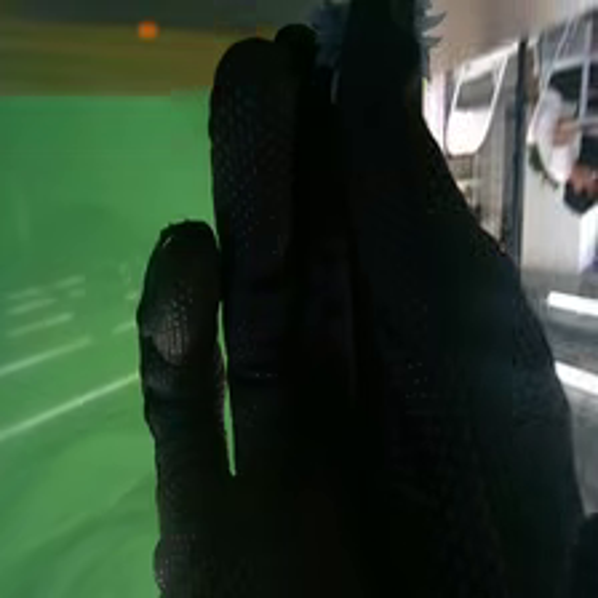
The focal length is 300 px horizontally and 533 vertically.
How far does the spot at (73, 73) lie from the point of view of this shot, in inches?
It's roughly 9.3 inches from the lens.

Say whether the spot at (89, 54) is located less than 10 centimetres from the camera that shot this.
Nope

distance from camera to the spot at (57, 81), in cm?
Maybe 24.3 centimetres.

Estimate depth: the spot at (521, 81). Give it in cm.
That's 87.1 centimetres.

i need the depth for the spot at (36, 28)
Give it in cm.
It's roughly 18.0 centimetres from the lens.

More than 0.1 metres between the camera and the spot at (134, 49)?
Yep

